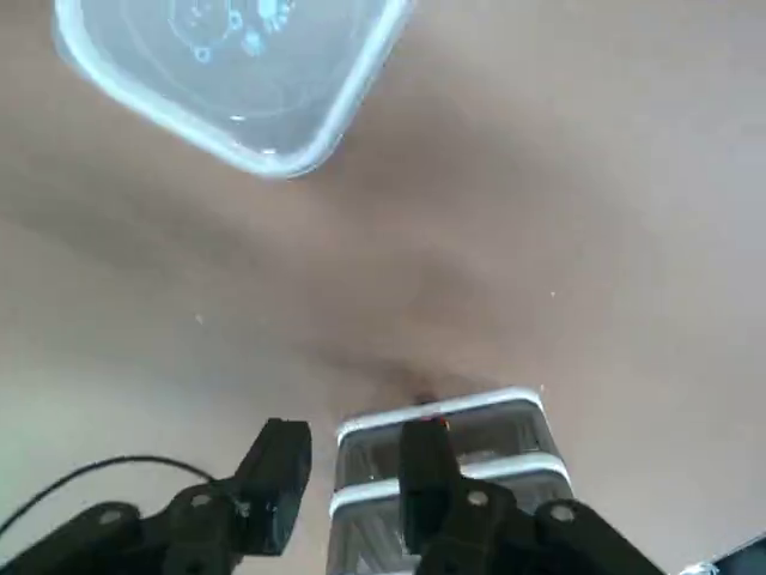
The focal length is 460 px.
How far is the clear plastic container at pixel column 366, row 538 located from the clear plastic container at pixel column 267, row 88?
21.6cm.
